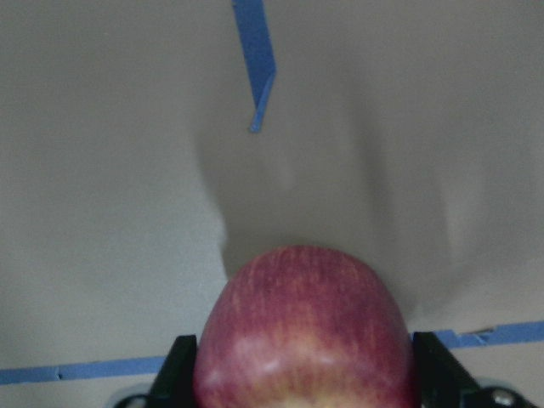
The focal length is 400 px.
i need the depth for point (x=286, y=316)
11.7 centimeters.
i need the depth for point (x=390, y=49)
12.6 centimeters.
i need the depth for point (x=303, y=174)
14.5 centimeters.
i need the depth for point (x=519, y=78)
12.3 centimeters.
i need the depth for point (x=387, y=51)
12.6 centimeters.
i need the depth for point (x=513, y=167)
13.3 centimeters.
